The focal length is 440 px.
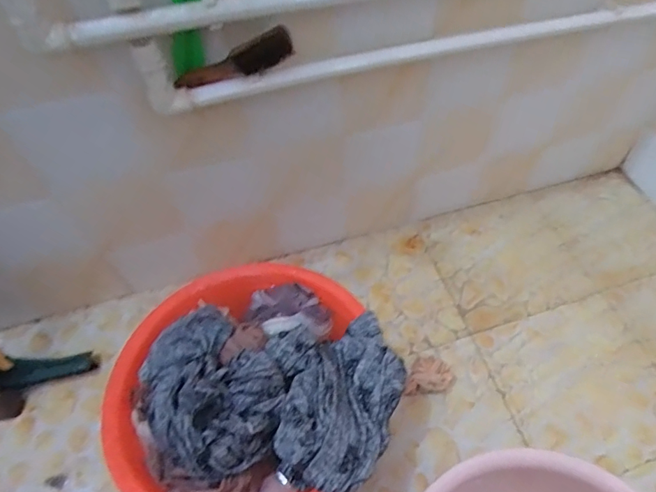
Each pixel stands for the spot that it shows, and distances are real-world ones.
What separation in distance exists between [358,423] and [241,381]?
0.164 m

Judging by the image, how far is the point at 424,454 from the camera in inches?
27.46

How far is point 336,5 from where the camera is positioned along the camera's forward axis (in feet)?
1.748

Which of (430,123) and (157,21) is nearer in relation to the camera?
(157,21)

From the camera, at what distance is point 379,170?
880 mm

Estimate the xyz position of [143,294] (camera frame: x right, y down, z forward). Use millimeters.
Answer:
(-347, 92, 884)

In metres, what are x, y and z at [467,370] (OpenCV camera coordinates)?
(0.250, 0.223, 0.763)

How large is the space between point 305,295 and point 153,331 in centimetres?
23.7

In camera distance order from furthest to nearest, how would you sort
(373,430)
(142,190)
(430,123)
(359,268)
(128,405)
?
(359,268) → (430,123) → (142,190) → (128,405) → (373,430)

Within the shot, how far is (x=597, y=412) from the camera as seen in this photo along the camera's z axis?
70.2 cm

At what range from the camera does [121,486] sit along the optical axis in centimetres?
58.2

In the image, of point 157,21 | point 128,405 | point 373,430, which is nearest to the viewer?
point 157,21

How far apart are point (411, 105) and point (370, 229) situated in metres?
0.305

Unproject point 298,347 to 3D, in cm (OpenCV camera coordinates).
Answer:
(-4.2, 15.2, 66.6)

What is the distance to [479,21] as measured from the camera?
0.655 meters

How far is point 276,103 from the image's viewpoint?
0.666 metres

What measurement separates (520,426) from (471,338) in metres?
0.170

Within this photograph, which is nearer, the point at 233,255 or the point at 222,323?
the point at 222,323

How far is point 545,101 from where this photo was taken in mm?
805

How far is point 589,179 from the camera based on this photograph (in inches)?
39.19

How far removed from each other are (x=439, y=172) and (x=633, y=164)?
18.97 inches

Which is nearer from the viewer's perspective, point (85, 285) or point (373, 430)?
point (373, 430)

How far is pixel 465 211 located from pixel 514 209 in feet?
0.367
